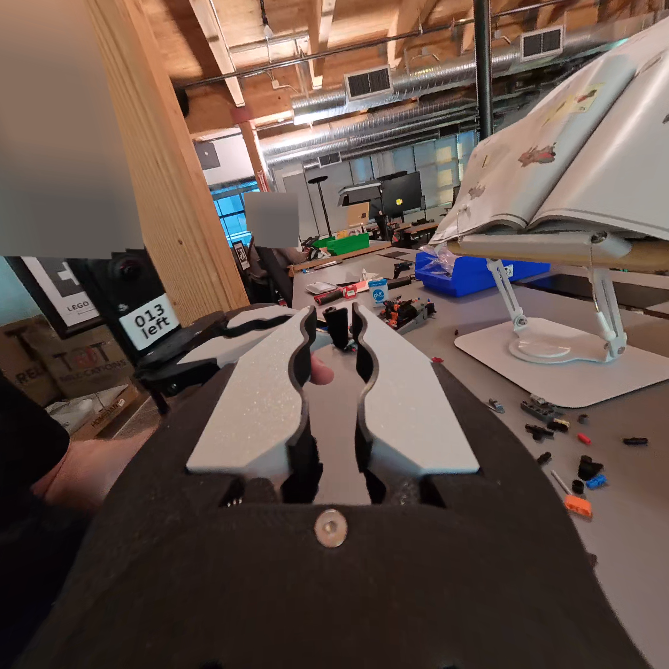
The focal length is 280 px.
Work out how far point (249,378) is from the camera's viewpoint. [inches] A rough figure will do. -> ~3 inches
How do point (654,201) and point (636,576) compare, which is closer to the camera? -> point (636,576)
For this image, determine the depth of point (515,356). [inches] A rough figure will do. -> ~16 inches
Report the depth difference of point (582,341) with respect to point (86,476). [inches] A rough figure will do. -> ~5 inches
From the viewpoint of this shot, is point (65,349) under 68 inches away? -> no
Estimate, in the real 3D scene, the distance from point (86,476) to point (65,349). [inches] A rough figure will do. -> ~118 inches
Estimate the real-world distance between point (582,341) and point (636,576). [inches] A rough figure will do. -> ~13 inches
